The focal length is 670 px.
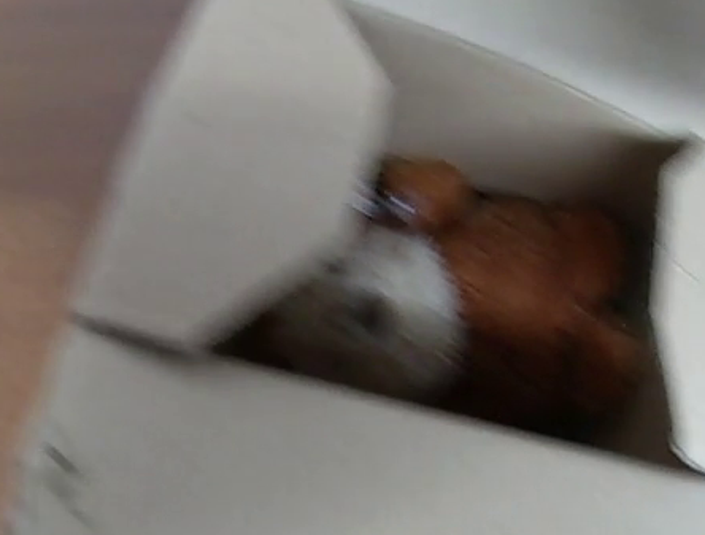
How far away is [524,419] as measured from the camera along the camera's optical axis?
29.5 centimetres

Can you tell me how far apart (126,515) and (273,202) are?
0.090 metres

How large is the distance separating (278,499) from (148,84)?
0.284m

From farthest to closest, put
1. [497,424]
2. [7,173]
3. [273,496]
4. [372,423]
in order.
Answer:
1. [7,173]
2. [497,424]
3. [372,423]
4. [273,496]

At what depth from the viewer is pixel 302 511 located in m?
0.153

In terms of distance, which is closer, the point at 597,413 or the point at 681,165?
the point at 681,165

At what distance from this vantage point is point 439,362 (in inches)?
10.73

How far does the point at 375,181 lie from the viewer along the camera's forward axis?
1.009ft

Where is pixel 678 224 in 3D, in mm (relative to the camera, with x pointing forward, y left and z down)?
(225, -121, -19)

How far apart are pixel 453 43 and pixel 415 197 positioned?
91 millimetres

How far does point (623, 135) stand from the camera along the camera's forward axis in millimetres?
257

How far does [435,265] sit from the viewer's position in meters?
0.283

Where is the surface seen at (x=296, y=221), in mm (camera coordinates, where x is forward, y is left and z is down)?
(180, 15, -12)

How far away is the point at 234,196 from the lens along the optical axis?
0.182m

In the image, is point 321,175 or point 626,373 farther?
point 626,373

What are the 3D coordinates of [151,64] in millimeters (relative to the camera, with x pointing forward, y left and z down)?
(368, 114, -121)

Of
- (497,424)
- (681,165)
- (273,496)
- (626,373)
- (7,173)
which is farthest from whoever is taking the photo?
(7,173)

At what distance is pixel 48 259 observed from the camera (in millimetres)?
327

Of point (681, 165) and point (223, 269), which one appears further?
point (681, 165)

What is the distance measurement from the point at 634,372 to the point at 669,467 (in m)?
0.075

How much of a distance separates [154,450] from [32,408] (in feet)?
0.638

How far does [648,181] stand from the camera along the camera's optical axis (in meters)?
0.282

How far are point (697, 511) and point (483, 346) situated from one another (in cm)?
12.1
